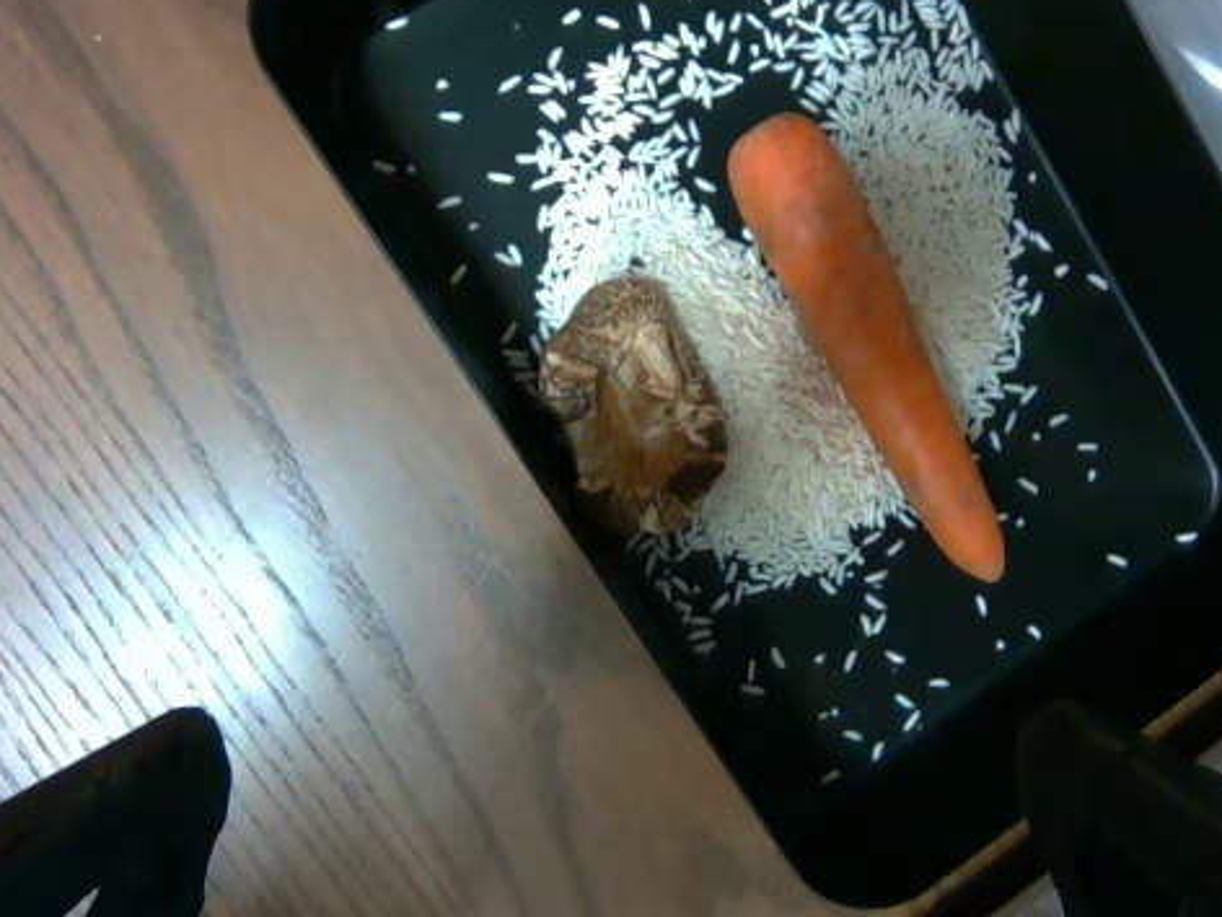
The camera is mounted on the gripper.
Input: Looking at the gripper camera image, is the smooth tapered orange carrot wider than 0.01 m?
Output: Yes
Input: If the camera stays put, does the smooth tapered orange carrot need to go right or left to end up horizontally centred?
Output: Left
